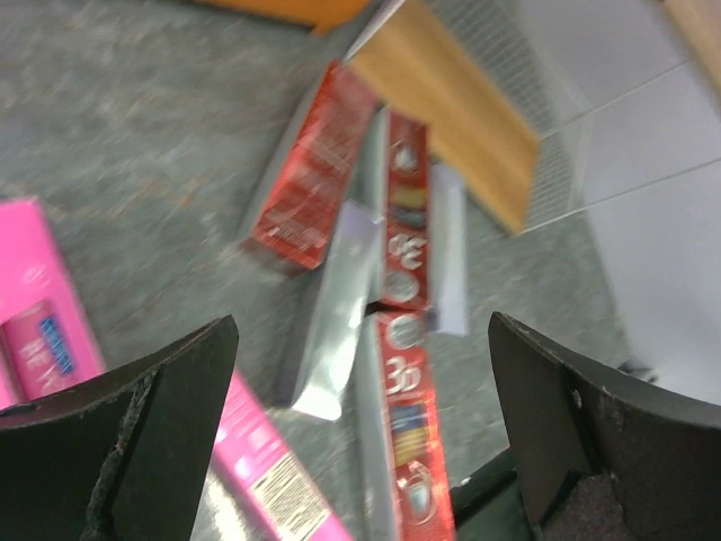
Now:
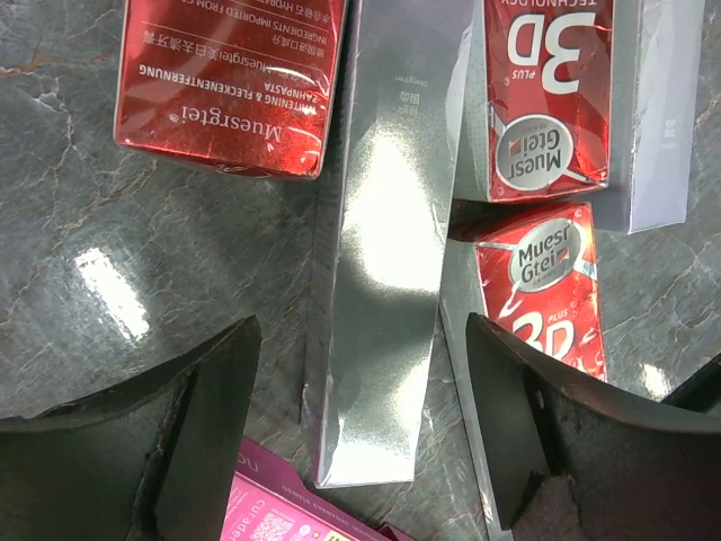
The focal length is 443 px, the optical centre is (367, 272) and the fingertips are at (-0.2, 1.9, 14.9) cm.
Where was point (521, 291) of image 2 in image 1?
[393, 347]
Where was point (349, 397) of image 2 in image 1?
[316, 362]
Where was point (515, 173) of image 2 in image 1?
[392, 292]
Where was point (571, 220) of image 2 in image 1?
[415, 318]
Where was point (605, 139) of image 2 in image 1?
[429, 289]
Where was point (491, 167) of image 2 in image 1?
[382, 287]
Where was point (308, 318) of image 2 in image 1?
[287, 345]
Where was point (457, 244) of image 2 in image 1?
[366, 319]
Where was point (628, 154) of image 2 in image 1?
[439, 297]
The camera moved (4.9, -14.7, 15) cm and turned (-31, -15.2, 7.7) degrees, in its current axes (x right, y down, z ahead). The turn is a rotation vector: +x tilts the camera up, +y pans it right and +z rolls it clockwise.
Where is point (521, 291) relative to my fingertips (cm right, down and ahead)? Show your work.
Match in image 1: (393, 347)
Lens distortion: small
Without the rotation = (393, 347) rotated by (31, 15.2, -7.7) degrees = (518, 81)
Parallax in y = 81 - 291 = -210 px
Pixels from centre = 81 - 272 = -191 px
Depth = (focal length * move down - pixels from centre * move ahead) / parallax = (443 * (-14.7) - (-191) * 15) / (-210) = (-6512.1 - (-2865)) / (-210) = -3647.1 / (-210) = 17.4 cm
Right of the camera = (x - centre x) * depth / focal length = (521 - 367) * 17.4 / 443 = 6.0 cm
Down from the camera = (y - centre y) * depth / focal length = (291 - 272) * 17.4 / 443 = 0.7 cm
From the fingertips = (right, down, depth) - fingertips = (6.0, 0.7, 17.4) - (-0.2, 1.9, 14.9) = (6.2, -1.2, 2.5) cm
Between the fingers? no
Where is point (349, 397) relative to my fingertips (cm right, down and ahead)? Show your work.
Match in image 1: (316, 362)
Lens distortion: small
Without the rotation = (316, 362) rotated by (31, 15.2, -7.7) degrees = (433, 112)
Parallax in y = 112 - 397 = -285 px
Pixels from centre = 112 - 272 = -160 px
Depth = (focal length * move down - pixels from centre * move ahead) / parallax = (443 * (-14.7) - (-160) * 15) / (-285) = (-6512.1 - (-2400)) / (-285) = -4112.1 / (-285) = 14.4 cm
Right of the camera = (x - centre x) * depth / focal length = (349 - 367) * 14.4 / 443 = -0.6 cm
Down from the camera = (y - centre y) * depth / focal length = (397 - 272) * 14.4 / 443 = 4.1 cm
From the fingertips = (right, down, depth) - fingertips = (-0.6, 4.1, 14.4) - (-0.2, 1.9, 14.9) = (-0.4, 2.2, -0.5) cm
Between the fingers? maybe
